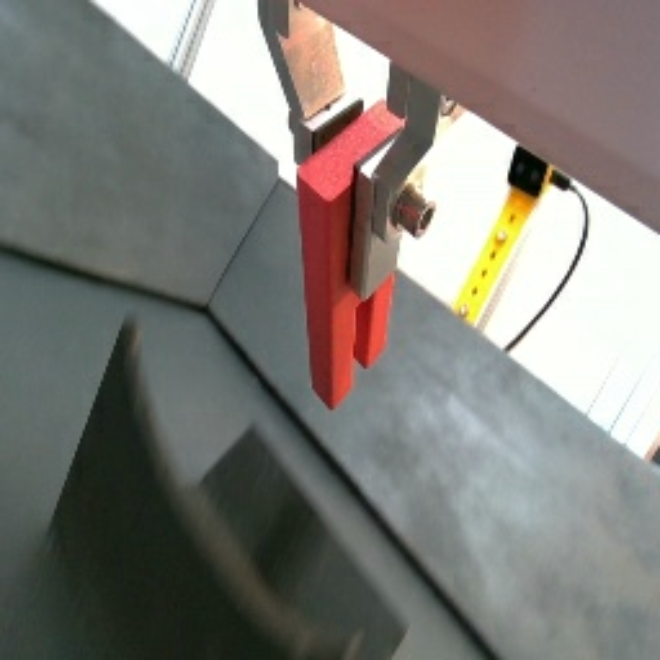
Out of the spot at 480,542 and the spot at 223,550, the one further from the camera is the spot at 480,542.
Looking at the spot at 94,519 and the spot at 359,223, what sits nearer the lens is the spot at 359,223.
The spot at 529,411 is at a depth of 37.8 cm.
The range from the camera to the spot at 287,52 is 10.9 cm.
